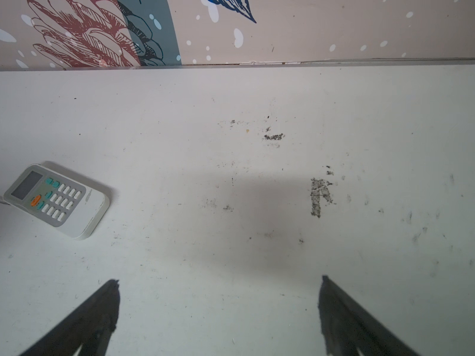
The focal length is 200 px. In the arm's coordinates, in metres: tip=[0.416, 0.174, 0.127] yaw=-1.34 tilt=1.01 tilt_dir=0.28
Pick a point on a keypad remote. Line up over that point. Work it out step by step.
Keypad remote: pixel (56, 200)
Spot straight below the gripper: (227, 295)
Error right in the image: about -0.203 m
Error up in the image: about 0.094 m
Image right, in the arm's axes = (cos(yaw), sin(yaw)) = (cos(-1.34), sin(-1.34)) = (0.229, -0.973)
Image up, in the arm's axes = (-sin(yaw), cos(yaw)) = (0.973, 0.229)
Move = error right * image right + error up * image up = -0.203 * (0.229, -0.973) + 0.094 * (0.973, 0.229) = (0.045, 0.219) m
New position = tip + move = (0.416, 0.174) + (0.045, 0.219) = (0.461, 0.393) m
Length of the move = sqrt(0.045^2 + 0.219^2) = 0.224 m
Already lined up (within 0.02 m)? 0.224 >= 0.02, so no
